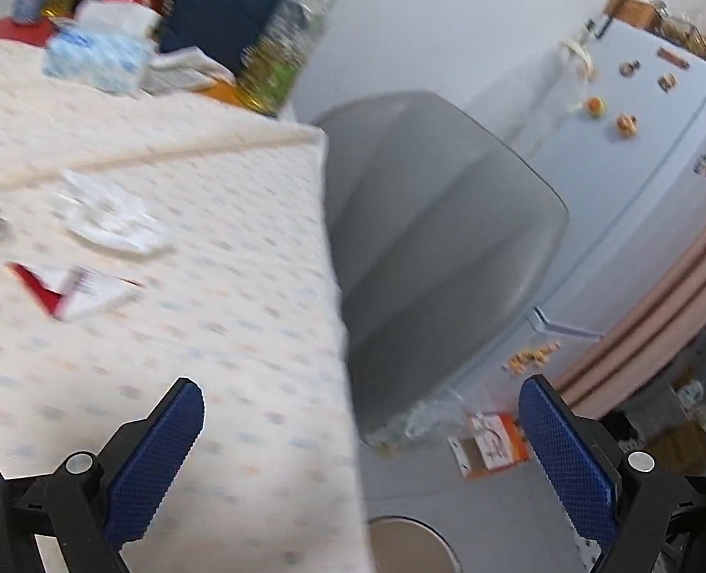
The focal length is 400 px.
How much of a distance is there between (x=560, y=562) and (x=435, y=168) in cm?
148.6

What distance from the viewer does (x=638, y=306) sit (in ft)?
3.531

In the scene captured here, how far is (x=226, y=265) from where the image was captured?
29.9 centimetres

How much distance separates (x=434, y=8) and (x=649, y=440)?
2894mm

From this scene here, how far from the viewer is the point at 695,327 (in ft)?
2.965

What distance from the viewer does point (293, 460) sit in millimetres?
215

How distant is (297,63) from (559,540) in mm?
1739

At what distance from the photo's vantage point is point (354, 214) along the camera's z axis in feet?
2.246

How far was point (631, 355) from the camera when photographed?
107.5 centimetres

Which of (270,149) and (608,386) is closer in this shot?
(270,149)

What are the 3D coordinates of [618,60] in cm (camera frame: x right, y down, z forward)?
(75.6, -63.7, 80.1)

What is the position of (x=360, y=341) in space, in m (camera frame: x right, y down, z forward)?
(0.013, 0.095, 0.678)

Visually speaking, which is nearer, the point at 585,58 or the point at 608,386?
the point at 585,58

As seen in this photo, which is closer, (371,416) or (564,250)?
(371,416)

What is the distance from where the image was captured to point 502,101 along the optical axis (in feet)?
3.430

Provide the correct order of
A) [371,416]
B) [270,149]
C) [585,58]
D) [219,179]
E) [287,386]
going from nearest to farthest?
[287,386], [219,179], [270,149], [371,416], [585,58]

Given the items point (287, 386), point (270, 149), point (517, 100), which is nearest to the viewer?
point (287, 386)

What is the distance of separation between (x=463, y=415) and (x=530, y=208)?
2.234 feet

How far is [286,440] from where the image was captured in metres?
0.223

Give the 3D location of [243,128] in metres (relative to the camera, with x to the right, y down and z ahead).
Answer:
(-0.132, -0.189, 0.437)

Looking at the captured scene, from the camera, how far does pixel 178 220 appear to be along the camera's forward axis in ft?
1.001

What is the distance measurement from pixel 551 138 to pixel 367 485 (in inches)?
44.40

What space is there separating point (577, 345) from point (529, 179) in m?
0.815
